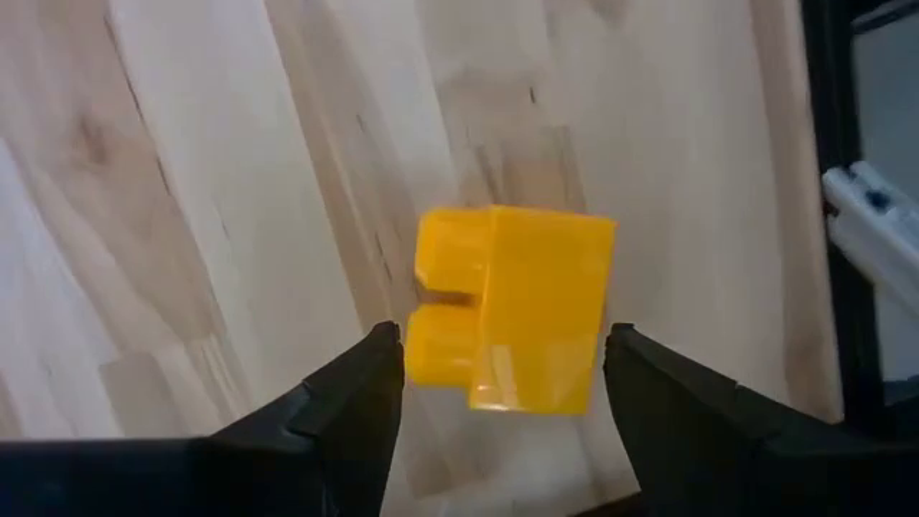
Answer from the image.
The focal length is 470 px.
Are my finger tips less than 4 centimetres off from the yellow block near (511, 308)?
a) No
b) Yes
b) Yes

